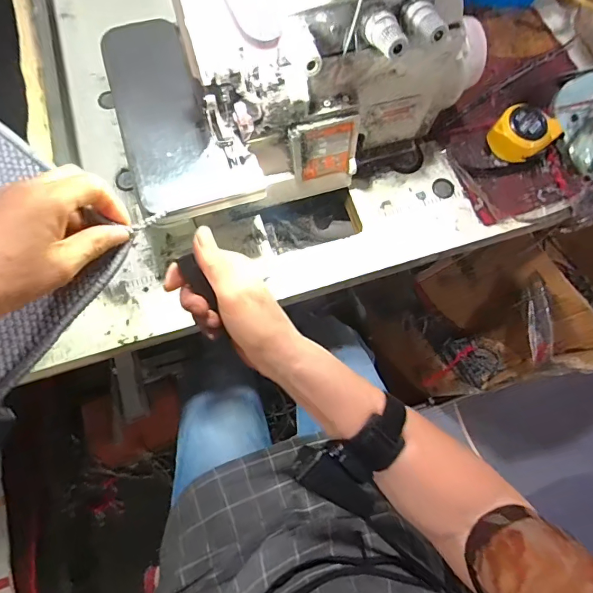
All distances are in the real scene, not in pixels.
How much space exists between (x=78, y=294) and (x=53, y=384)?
0.886m

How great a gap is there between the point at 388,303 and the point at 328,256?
0.340 meters

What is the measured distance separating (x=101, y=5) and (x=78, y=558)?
115.7 centimetres

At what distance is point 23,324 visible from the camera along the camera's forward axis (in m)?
0.300

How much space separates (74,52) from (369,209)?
42.5cm

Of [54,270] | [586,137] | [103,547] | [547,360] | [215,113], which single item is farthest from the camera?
[103,547]

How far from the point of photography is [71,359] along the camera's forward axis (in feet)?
1.383

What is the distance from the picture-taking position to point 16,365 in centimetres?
29.2

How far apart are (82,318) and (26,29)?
0.925 ft

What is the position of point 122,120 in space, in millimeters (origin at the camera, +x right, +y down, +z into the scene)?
(-163, -164, 384)

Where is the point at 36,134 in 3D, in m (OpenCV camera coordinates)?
(-0.221, -0.138, 0.349)

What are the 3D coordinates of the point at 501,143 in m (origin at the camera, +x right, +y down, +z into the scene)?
(0.238, -0.178, 0.481)

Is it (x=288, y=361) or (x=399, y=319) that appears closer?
(x=288, y=361)

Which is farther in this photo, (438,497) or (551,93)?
(551,93)

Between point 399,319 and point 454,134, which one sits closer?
point 454,134

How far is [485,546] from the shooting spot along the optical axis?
0.302 m

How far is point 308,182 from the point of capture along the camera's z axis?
0.448 m

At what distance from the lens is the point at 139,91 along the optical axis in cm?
38.8

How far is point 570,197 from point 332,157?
0.933 ft

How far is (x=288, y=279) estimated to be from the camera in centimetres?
46.0

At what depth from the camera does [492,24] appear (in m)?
0.557

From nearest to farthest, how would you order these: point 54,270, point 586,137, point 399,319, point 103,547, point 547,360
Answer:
1. point 54,270
2. point 586,137
3. point 547,360
4. point 399,319
5. point 103,547

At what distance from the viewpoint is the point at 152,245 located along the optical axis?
18.03 inches
